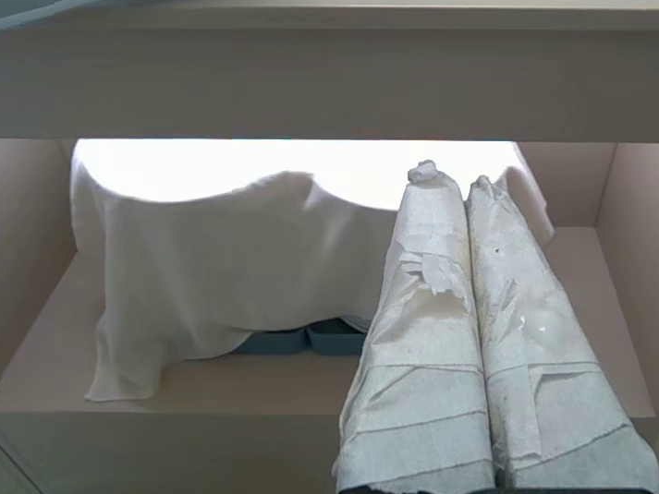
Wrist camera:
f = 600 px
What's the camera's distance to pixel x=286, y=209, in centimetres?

Pixel x=286, y=209 appears at a camera distance of 66.6 cm.

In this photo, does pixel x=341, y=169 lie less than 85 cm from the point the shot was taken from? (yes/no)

Yes.

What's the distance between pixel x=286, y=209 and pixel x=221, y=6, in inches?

The real-world distance between pixel x=286, y=209 and pixel x=221, y=6 is approximately 11.6 in.

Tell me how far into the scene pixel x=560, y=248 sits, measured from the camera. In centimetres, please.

In this image, the depth of pixel x=560, y=248 is roughly 90.7 cm.

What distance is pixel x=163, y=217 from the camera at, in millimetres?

From the lens, pixel x=163, y=217 is about 674 mm away.

